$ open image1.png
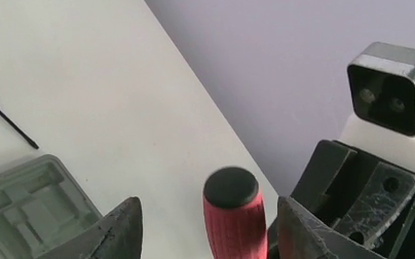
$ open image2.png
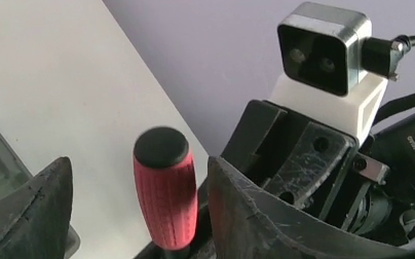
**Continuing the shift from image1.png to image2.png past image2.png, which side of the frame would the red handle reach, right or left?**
Left.

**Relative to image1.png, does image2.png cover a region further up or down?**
Down.

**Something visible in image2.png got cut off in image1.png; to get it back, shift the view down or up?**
Down.

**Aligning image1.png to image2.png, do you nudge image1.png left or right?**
Left.

